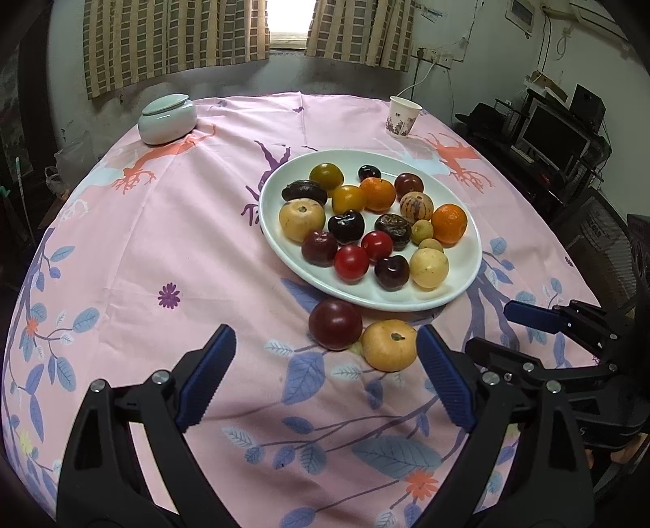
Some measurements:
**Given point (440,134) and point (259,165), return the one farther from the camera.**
point (440,134)

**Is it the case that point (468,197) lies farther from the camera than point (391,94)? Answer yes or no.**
No

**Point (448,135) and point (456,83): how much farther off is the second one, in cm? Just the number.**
46.9

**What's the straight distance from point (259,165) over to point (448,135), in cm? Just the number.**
48.1

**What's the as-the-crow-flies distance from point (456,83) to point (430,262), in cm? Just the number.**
140.7

